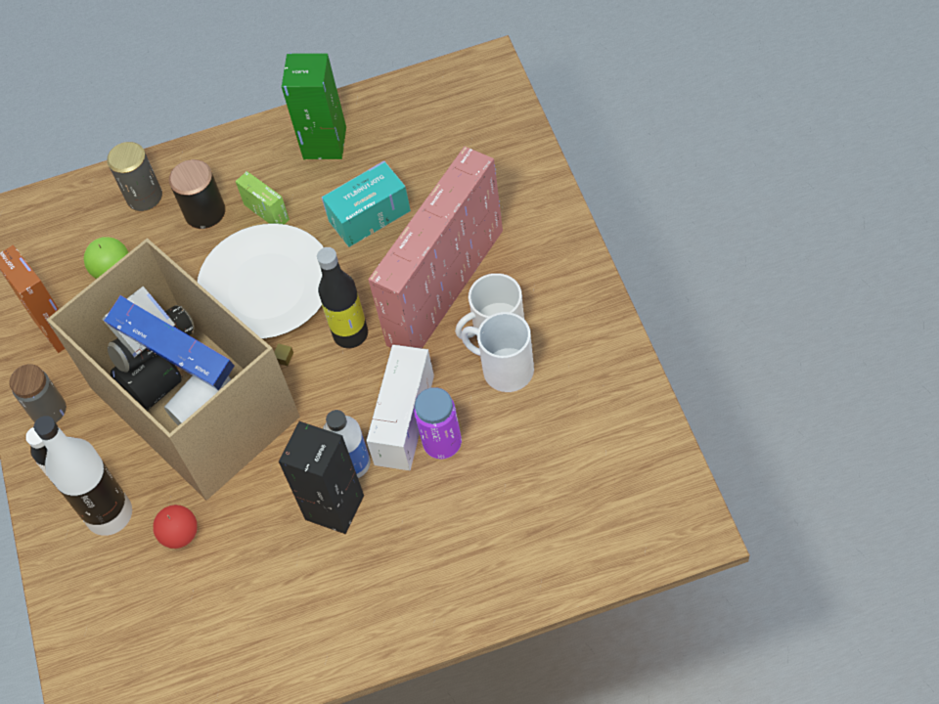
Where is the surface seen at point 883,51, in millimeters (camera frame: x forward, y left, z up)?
(3486, -980, 711)

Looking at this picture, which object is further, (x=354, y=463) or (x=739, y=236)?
(x=739, y=236)

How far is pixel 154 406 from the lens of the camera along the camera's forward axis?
2.41 m

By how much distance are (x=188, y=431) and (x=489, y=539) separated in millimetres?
480

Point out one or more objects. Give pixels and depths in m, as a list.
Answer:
- box [366,203]: 2.487 m

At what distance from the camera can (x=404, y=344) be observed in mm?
2382

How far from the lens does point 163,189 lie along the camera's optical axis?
2634 mm

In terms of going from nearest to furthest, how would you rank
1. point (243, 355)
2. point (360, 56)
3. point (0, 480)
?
1. point (243, 355)
2. point (0, 480)
3. point (360, 56)

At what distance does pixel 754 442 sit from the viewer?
300.5 centimetres

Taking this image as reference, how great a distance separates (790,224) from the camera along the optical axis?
3264 mm

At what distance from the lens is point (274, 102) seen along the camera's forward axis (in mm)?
3576

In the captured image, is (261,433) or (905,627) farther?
(905,627)

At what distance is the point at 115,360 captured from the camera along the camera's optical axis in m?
2.30

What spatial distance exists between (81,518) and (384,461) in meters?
0.47

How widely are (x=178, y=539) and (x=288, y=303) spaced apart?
18.18 inches

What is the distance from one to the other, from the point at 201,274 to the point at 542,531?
74.5 centimetres

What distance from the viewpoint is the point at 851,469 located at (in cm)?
295.6

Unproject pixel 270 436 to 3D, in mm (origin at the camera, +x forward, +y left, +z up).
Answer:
(2342, 316, -134)
